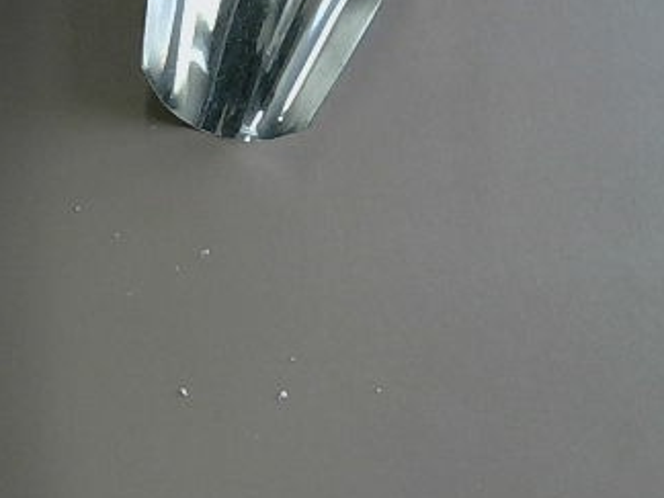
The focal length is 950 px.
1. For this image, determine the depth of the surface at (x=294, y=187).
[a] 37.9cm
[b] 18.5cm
a
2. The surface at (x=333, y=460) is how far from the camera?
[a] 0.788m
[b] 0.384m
b
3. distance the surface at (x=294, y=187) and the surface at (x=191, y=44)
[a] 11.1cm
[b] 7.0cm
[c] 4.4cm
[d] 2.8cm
b
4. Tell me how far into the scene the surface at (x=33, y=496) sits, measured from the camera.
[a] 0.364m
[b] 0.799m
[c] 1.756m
a
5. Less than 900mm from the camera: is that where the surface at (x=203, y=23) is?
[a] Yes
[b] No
a
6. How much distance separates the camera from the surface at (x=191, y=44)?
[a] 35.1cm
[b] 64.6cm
a
